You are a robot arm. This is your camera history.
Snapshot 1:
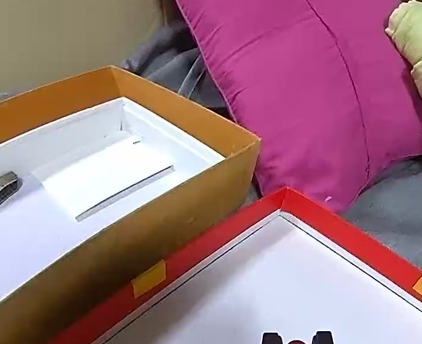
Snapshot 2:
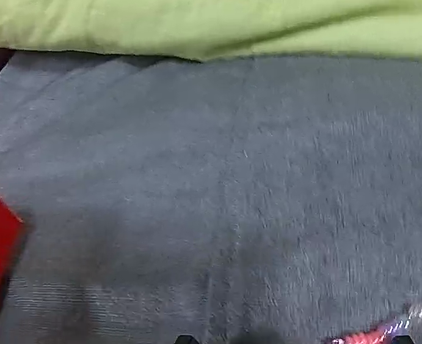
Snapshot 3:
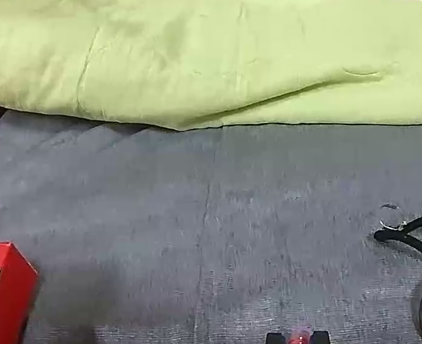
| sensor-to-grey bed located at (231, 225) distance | 9.6 inches |
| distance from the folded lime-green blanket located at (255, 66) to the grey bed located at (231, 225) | 6.5 inches |
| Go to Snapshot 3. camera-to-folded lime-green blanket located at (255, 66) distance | 13.3 inches |
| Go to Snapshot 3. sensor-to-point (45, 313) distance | 8.2 inches |
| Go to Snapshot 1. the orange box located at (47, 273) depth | 6.5 inches |
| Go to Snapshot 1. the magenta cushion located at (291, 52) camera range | 13.0 inches |
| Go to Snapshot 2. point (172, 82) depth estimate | 11.4 inches |
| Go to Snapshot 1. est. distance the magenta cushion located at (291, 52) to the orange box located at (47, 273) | 10.7 inches |
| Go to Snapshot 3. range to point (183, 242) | 9.4 inches |
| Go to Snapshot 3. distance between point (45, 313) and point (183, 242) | 4.0 inches |
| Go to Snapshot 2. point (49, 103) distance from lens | 12.2 inches |
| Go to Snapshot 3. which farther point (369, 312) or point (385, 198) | Point (385, 198) |
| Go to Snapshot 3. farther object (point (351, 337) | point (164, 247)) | Point (164, 247) |
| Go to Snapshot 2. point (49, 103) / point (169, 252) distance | 8.5 inches |
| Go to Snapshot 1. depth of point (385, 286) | 9.7 inches |
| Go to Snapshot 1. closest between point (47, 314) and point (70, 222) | Point (47, 314) |
